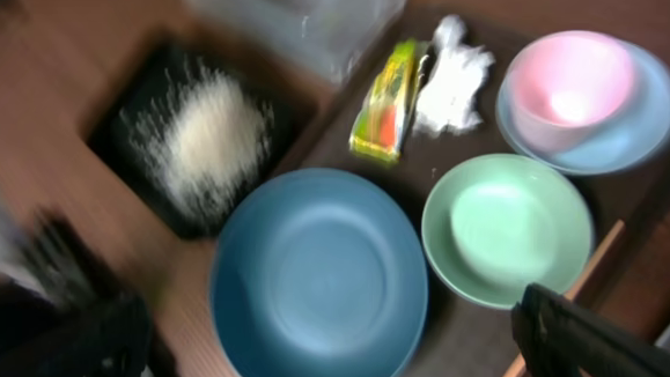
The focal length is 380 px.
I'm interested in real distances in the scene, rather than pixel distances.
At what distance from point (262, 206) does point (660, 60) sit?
38.9 centimetres

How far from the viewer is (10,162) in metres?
0.564

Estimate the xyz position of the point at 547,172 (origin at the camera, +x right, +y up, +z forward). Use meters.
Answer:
(0.164, 0.012, 0.291)

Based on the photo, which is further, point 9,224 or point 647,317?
point 9,224

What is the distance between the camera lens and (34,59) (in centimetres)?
61.9

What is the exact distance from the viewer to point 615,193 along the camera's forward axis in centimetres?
31.9

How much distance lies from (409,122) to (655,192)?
8.41 inches

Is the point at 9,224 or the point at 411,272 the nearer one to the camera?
the point at 411,272

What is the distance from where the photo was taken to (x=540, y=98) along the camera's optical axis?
27.6 cm

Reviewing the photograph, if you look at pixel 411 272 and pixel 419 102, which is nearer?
pixel 411 272

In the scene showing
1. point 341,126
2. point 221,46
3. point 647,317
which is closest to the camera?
point 647,317

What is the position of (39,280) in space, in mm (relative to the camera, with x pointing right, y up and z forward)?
(-358, -112, 445)

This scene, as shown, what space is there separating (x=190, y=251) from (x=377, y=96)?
0.272 metres

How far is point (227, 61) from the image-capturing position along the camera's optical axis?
0.485 m

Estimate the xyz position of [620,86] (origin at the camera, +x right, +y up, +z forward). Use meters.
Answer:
(0.196, 0.070, 0.258)

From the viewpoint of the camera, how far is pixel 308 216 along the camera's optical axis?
386 mm

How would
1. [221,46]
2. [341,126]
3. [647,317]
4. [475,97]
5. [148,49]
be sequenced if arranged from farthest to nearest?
[148,49], [221,46], [341,126], [475,97], [647,317]

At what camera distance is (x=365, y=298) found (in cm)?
35.3

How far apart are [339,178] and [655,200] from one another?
26.0cm

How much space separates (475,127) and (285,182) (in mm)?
193

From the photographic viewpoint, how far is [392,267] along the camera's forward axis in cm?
34.5

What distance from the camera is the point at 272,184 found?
0.374 m

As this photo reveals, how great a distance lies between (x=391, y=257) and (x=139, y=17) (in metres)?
0.528
